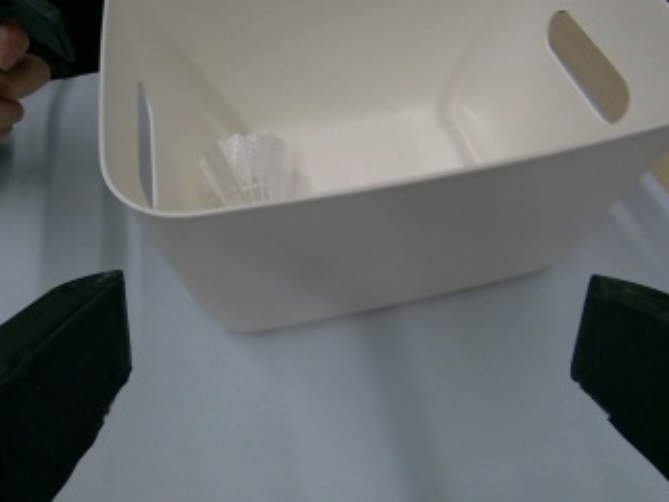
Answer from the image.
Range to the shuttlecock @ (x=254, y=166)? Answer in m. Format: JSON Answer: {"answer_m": 0.316}
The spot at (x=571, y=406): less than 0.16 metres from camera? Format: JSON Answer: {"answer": false}
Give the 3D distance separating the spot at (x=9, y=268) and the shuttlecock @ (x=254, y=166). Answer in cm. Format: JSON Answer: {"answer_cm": 19.1}
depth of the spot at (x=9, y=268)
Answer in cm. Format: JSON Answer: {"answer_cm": 30.9}
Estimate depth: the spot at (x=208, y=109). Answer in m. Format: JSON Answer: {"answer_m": 0.326}
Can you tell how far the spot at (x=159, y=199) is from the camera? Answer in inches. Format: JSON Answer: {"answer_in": 9.3}
